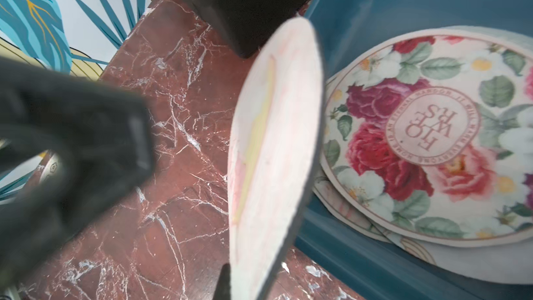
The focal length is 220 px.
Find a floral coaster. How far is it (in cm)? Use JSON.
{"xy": [437, 155], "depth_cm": 17.5}
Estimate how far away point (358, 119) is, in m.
0.211
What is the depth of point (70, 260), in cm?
32.4
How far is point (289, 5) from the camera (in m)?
0.288
